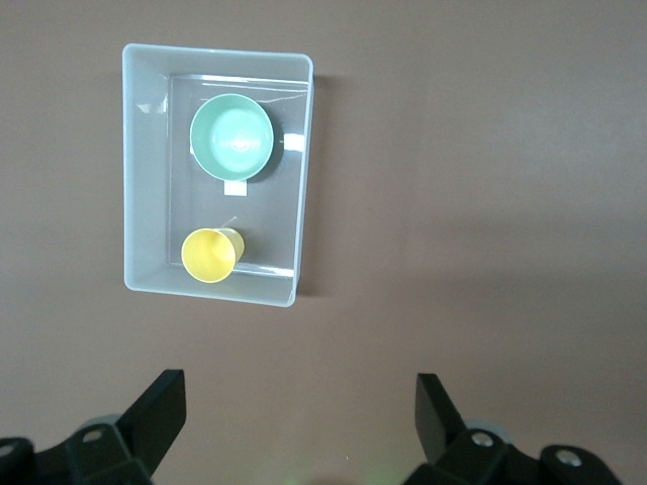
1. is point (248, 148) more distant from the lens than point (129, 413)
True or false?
true
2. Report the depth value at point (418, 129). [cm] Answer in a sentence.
The image puts point (418, 129) at a depth of 57.0 centimetres.
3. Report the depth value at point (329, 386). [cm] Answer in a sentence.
In this image, the depth of point (329, 386) is roughly 64.6 centimetres.
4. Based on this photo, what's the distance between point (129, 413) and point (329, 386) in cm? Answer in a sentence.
distance from point (129, 413) to point (329, 386) is roughly 56.3 centimetres
